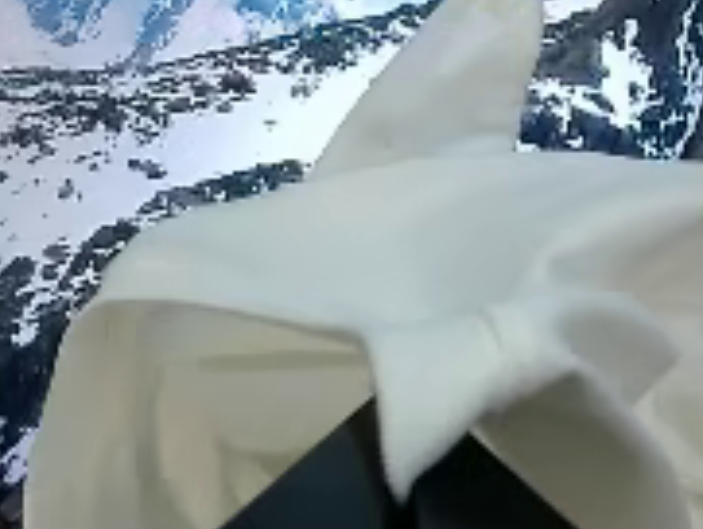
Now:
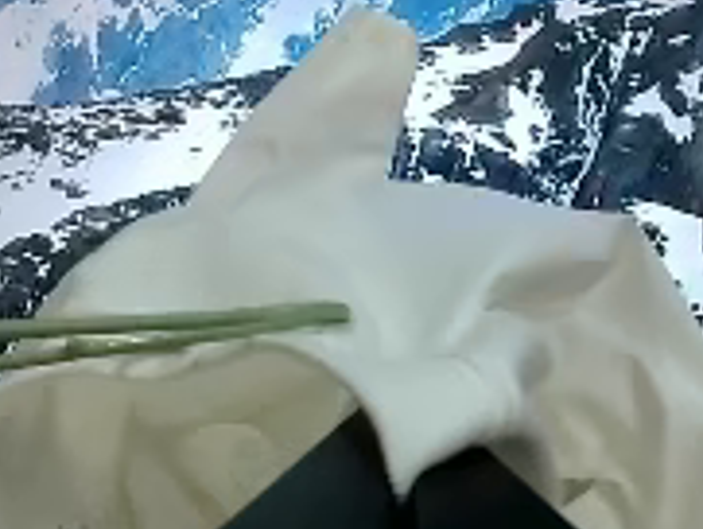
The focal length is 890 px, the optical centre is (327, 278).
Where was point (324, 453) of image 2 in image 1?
on the gripper
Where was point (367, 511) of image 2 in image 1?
on the gripper
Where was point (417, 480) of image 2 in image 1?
on the gripper
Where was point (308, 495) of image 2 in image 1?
on the gripper
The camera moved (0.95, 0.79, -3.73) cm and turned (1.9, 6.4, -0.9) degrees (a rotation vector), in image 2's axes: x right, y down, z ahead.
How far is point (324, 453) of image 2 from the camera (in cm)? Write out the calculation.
In image 1: it moves with the camera, so can't triangulate
Estimated depth ≈ 13.2 cm
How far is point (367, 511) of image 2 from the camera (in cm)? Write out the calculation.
In image 1: it moves with the camera, so can't triangulate
Estimated depth ≈ 11.6 cm
